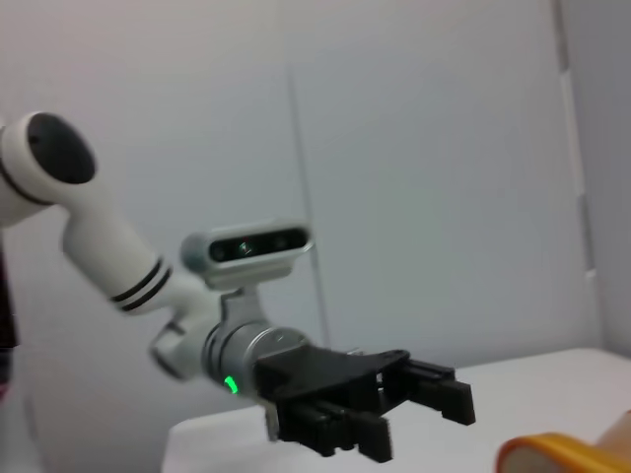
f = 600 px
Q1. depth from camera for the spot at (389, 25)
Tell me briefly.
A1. Somewhere near 32.2 inches.

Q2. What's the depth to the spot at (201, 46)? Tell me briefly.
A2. 30.9 inches.

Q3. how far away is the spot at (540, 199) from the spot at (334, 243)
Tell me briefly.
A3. Looks like 12.1 inches.

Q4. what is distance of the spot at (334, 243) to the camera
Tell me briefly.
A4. Estimated at 32.5 inches.

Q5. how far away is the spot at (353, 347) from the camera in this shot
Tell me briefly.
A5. It's 33.1 inches away.

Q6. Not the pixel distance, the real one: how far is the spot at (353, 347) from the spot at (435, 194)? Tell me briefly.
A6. It's about 9.6 inches.

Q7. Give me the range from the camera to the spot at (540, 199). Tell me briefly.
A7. The camera is 34.1 inches from the spot at (540, 199).

